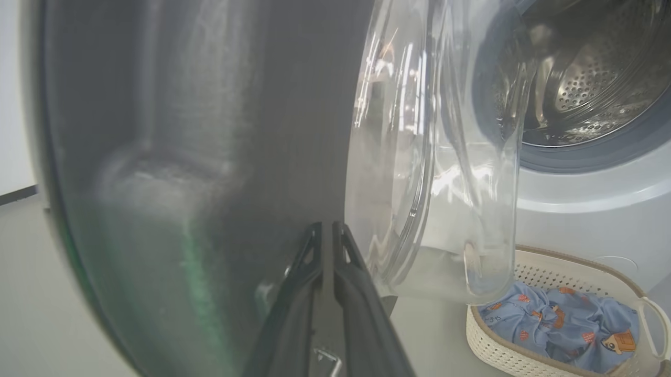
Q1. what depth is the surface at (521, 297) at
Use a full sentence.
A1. The surface at (521, 297) appears at a camera distance of 473 mm.

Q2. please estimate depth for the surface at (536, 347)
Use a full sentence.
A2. The surface at (536, 347) lies at roughly 416 mm from the camera.

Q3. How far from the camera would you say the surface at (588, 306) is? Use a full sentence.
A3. The surface at (588, 306) has a depth from the camera of 436 mm.

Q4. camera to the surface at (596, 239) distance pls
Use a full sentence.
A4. The depth of the surface at (596, 239) is 484 mm.

